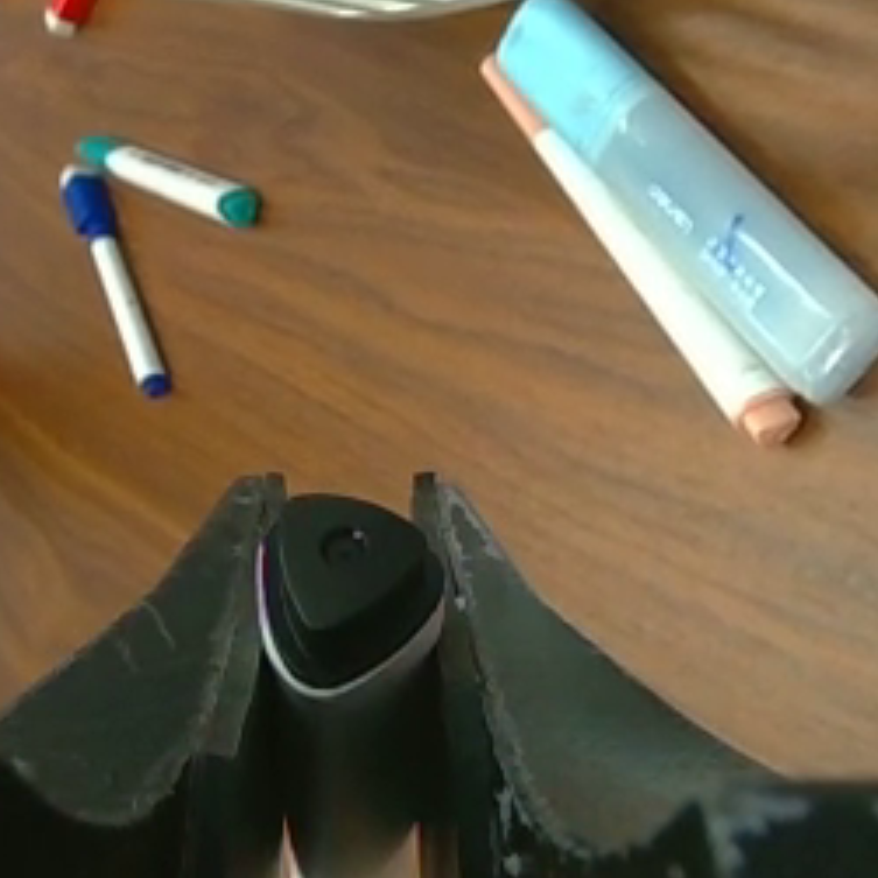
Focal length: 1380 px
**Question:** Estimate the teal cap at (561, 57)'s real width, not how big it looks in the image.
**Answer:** About 2.3 centimetres.

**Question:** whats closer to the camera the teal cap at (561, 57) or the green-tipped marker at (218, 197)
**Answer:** The teal cap.

